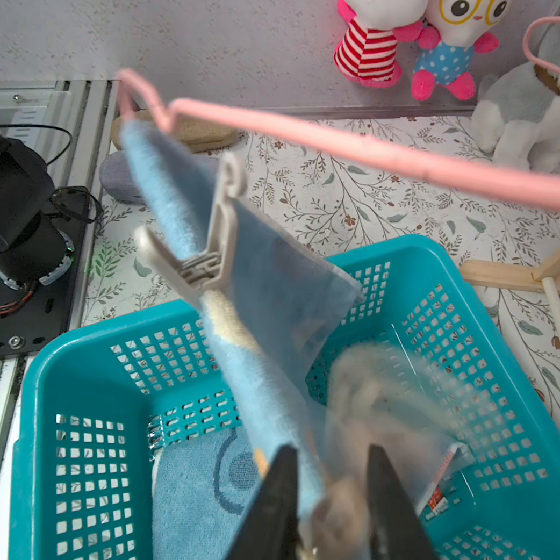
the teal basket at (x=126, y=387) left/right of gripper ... Left
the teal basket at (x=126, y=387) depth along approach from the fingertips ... 17.5 centimeters
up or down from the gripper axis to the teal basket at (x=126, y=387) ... Down
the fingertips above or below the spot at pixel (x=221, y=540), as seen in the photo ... Above
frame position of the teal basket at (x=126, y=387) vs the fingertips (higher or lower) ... Higher
